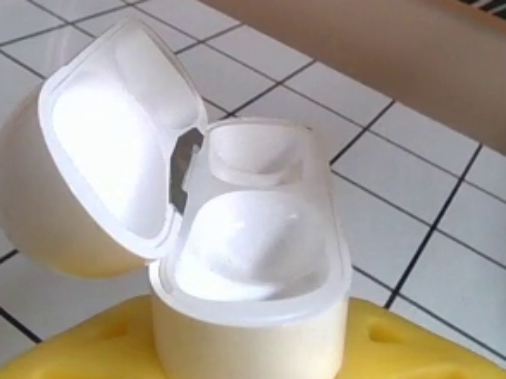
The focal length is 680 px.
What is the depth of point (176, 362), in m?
0.068
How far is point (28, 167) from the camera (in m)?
0.064
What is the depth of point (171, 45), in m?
0.713
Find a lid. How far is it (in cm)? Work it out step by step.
Position in the image: (123, 114)
Edge pixels: (75, 59), (185, 206)
Size in pixels = sqrt((185 - 75)^2 + (206 - 59)^2) = 184 px
Physical size ≈ 2.2 cm
Depth = focal length * physical size / size in pixels = 680 * 2.2 / 184 = 8.1 cm
